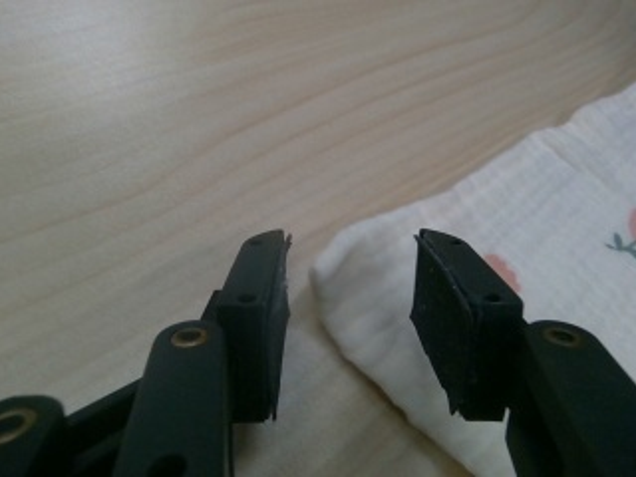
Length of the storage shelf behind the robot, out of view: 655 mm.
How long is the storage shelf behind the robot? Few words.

655 mm

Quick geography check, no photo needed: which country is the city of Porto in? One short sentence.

Porto is in Portugal.

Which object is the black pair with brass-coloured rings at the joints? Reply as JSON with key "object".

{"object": "gripper fingers"}

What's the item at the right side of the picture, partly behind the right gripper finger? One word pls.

Cloth

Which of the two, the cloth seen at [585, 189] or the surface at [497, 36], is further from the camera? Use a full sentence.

Of the pair the cloth seen at [585, 189] and the surface at [497, 36], the one farther out is the surface at [497, 36].

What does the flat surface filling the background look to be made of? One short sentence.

It looks like light wood or a wood-grain laminate.

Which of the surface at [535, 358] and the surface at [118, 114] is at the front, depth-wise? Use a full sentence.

When the surface at [535, 358] and the surface at [118, 114] are compared by distance to the camera, the closer is the surface at [535, 358].

